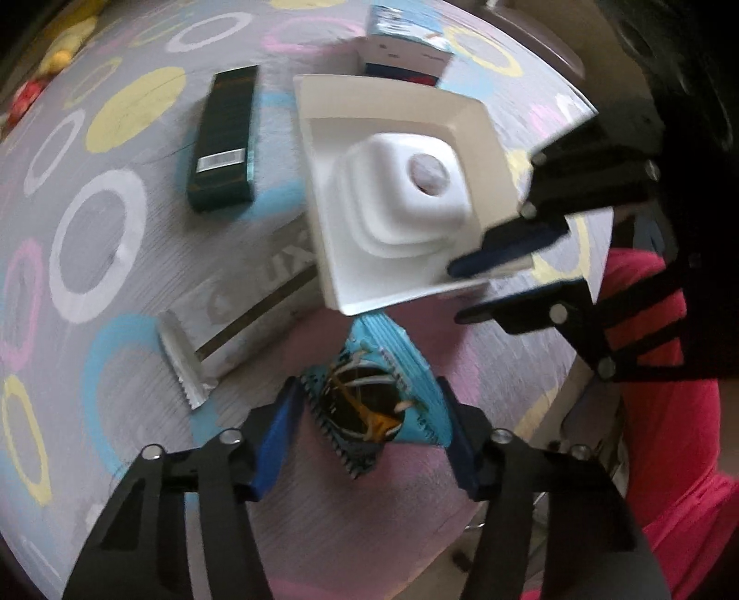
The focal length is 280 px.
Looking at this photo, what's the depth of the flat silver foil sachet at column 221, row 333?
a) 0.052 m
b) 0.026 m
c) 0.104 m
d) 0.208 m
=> c) 0.104 m
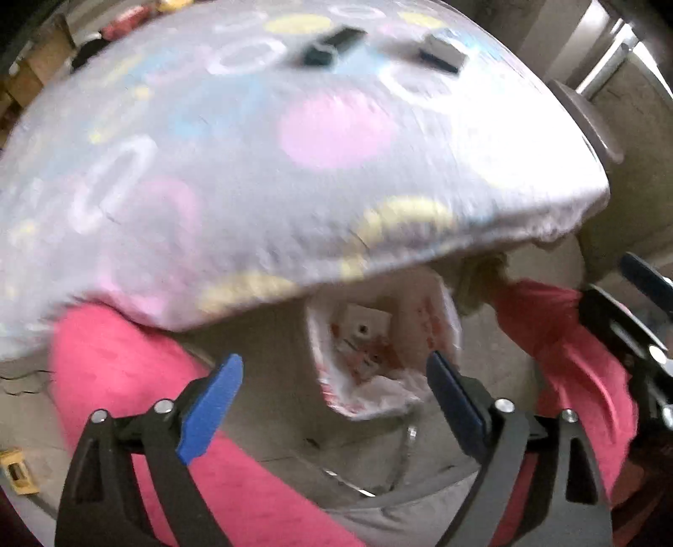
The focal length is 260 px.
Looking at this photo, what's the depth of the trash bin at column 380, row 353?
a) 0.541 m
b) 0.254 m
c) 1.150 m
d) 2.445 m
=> a) 0.541 m
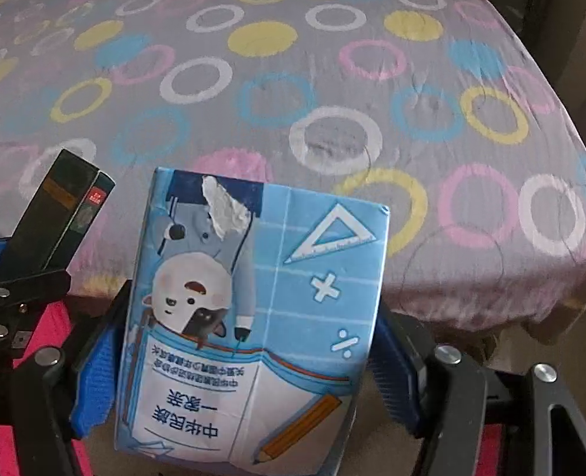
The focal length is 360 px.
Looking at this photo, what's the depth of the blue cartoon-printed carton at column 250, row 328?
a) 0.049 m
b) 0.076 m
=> b) 0.076 m
